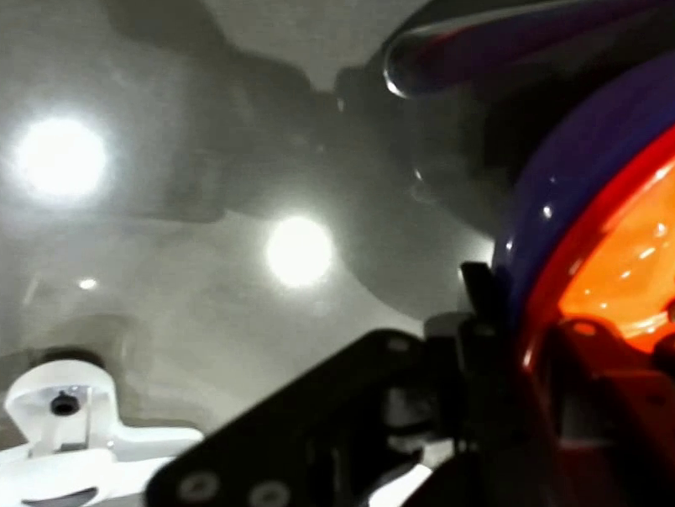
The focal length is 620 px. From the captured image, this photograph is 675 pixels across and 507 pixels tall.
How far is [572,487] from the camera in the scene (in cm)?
7.6

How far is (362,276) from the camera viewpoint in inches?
8.69

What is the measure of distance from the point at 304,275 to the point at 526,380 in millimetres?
123

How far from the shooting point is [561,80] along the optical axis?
0.585ft

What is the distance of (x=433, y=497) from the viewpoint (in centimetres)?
8.6

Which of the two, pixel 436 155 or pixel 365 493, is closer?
pixel 365 493

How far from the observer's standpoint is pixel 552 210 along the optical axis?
0.122 meters

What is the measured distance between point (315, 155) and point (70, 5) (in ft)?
0.238

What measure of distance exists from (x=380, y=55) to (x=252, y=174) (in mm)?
52

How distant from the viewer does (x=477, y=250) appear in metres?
0.218

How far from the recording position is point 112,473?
0.226 m

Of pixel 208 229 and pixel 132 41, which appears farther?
pixel 208 229

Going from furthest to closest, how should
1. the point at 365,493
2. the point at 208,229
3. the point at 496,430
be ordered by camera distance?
the point at 208,229, the point at 365,493, the point at 496,430

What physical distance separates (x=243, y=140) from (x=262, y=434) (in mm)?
104

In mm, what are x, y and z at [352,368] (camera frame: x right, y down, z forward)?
(3, 21, 112)

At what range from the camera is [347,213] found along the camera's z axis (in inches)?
7.95

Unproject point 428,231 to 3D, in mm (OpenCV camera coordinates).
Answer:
(32, -8, 210)

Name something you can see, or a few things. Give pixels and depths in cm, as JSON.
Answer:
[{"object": "metal handle", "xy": [567, 30], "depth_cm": 16.8}]
